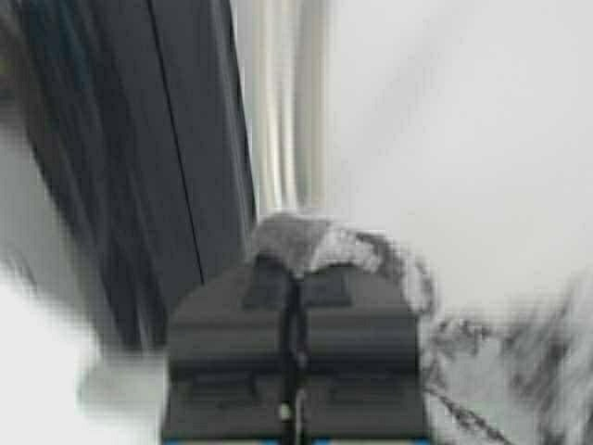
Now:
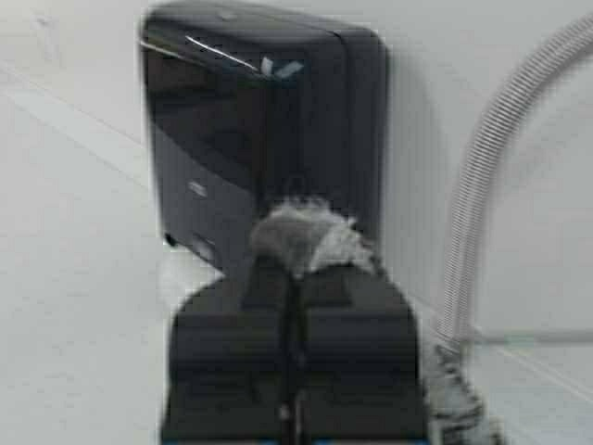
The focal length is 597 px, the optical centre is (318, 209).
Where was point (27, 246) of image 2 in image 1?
out of view
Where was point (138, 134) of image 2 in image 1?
out of view
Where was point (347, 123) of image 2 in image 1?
[158, 66]
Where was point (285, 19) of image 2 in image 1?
out of view
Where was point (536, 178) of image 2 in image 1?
[438, 106]
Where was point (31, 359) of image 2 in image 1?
out of view
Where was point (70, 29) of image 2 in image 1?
out of view
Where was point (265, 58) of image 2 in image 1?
out of view
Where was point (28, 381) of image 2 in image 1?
out of view
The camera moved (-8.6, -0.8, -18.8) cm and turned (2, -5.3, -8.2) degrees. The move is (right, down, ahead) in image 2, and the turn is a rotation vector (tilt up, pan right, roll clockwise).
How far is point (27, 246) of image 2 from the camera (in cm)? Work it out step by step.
Same point in image 1: out of view, so can't triangulate
Depth ≈ 98.8 cm
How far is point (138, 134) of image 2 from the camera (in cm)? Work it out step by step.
Same point in image 1: out of view, so can't triangulate
Depth ≈ 108.8 cm
